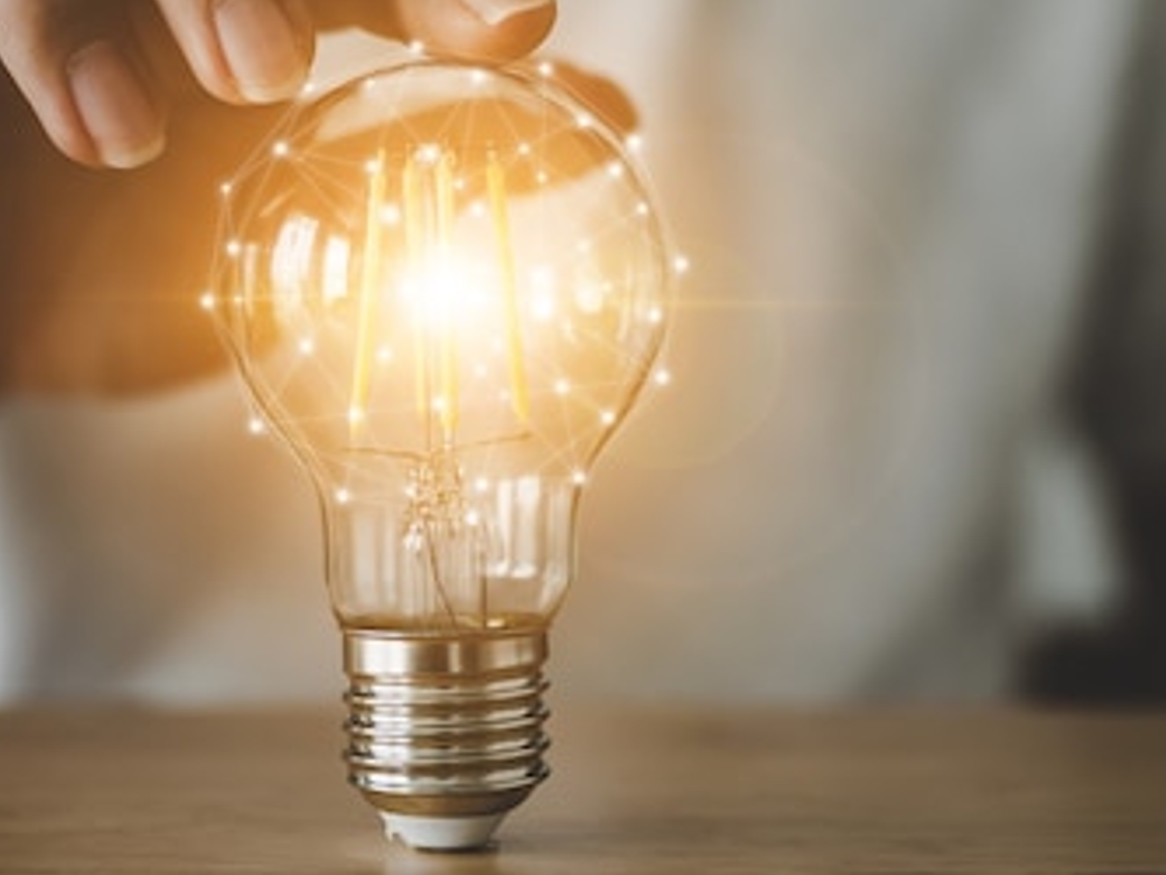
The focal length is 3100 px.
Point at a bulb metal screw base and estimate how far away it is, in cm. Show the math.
Location: (446, 729)
Opposite edges: (442, 848), (446, 635)
Span in the image = √((446 - 442)² + (848 - 635)²) = 213 px
True span ≈ 2.8 cm
Distance = focal length × true span / span in the image = 3100 × 2.8 / 213 = 40.8 cm
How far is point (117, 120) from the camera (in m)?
0.419
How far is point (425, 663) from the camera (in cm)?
40.2
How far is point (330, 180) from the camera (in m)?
0.429
